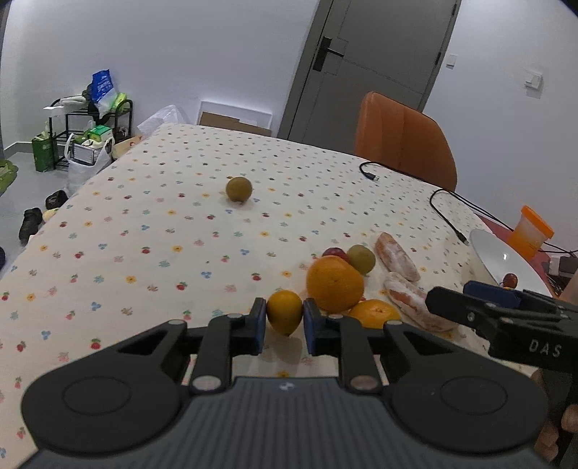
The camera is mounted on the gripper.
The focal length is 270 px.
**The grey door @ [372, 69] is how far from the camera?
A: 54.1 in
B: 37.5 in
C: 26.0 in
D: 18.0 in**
A

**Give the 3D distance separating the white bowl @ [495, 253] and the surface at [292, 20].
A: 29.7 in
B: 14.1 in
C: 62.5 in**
C

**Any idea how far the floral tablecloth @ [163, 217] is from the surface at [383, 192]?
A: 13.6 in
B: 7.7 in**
A

